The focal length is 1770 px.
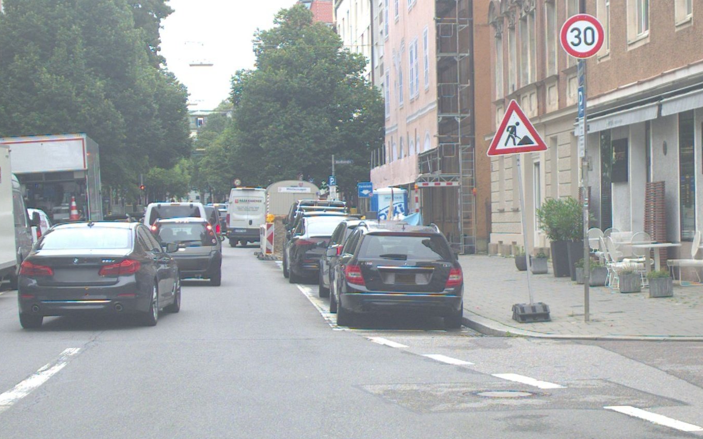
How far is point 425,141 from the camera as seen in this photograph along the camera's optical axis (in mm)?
69106

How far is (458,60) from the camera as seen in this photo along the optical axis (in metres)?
61.3

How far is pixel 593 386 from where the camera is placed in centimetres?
1561

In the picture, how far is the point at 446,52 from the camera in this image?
60.8 m

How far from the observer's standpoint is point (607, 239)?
123 ft

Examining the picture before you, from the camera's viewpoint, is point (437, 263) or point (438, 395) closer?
point (438, 395)

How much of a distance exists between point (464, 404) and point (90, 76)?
55.2 metres

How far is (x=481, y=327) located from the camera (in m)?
25.2

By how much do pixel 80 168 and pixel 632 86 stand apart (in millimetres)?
19209

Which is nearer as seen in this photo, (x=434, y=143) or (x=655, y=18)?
(x=655, y=18)

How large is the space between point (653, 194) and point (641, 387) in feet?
70.8

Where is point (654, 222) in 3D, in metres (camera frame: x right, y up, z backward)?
(6.29, -0.05, -36.76)

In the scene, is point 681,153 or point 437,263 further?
point 681,153

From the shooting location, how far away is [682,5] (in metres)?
33.7

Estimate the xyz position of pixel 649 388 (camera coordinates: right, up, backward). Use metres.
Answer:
(2.61, -1.47, -15.47)

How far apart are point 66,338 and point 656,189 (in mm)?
17563

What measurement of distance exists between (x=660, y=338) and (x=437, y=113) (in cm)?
4285

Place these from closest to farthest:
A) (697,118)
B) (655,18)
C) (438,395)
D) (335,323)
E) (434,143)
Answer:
(438,395) → (335,323) → (697,118) → (655,18) → (434,143)

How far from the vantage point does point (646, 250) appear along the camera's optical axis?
34.7m

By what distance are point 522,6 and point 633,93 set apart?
1527 cm

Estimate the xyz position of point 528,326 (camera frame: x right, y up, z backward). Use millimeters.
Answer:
(2364, -1426, -23604)

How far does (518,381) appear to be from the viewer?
637 inches

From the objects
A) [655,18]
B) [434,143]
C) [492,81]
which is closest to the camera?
[655,18]
